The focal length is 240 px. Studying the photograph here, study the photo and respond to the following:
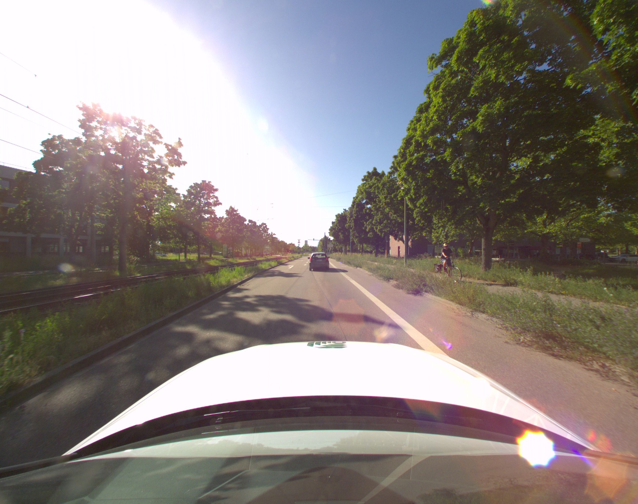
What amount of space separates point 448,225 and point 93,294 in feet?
65.9

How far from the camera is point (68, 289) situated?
11.4m

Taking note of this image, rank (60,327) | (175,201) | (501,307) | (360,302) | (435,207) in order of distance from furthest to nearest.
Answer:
(175,201) → (435,207) → (360,302) → (501,307) → (60,327)

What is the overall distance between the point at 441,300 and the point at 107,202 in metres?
20.9

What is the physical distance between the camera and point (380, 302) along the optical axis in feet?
23.5

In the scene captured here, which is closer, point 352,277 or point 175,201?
point 352,277

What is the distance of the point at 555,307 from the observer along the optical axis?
378 centimetres

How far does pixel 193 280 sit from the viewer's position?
29.4ft

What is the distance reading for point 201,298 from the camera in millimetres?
7517

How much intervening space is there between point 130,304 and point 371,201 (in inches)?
1227

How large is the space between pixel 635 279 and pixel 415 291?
1349 cm

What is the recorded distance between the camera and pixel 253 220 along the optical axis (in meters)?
52.5

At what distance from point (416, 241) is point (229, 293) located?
45020 millimetres

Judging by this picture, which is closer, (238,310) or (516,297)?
(516,297)

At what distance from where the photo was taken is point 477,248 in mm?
61856

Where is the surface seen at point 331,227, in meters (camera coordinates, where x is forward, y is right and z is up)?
(61.71, 2.15, 5.81)

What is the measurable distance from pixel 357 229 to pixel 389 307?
96.1ft

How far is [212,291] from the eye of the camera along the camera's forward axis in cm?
856

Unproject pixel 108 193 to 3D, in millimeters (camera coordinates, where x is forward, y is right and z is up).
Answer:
(15492, -13967, 3663)

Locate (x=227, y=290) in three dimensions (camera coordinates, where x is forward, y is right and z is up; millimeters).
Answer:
(9804, -3945, -1602)

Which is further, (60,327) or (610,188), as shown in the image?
(610,188)

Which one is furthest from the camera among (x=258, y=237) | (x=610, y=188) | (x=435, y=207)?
(x=258, y=237)

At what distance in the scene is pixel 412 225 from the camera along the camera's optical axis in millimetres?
22785
